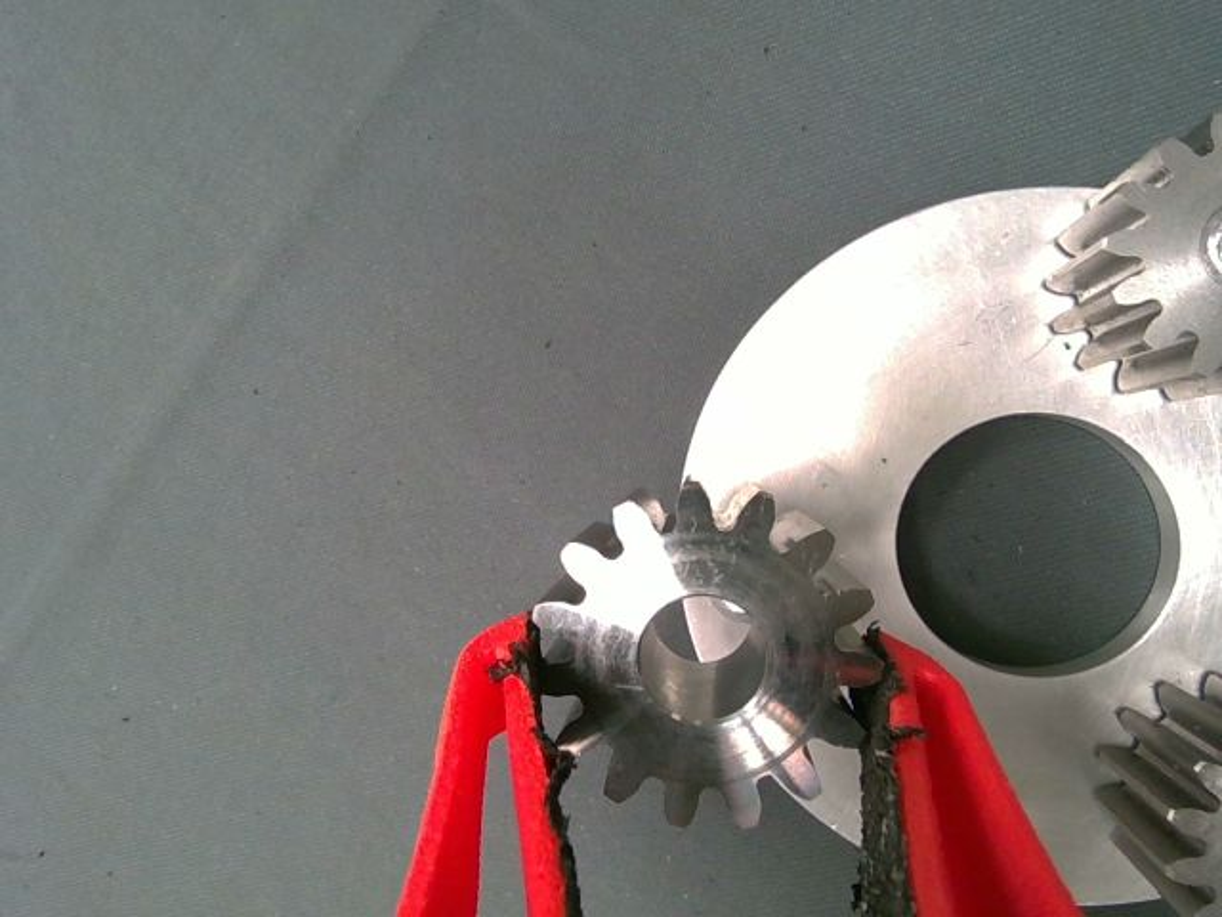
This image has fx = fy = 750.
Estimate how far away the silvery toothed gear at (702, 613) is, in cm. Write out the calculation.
Physical size ≈ 4.1 cm
Opposite edges: (683, 485), (735, 823)
Size in the image = √((735 − 683)² + (823 − 485)²) = 342 px
Distance = focal length × physical size ÷ size in the image = 750 × 4.1 ÷ 342 = 9.0 cm
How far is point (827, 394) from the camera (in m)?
0.14
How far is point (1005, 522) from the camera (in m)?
0.14
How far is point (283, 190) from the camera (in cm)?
17.3
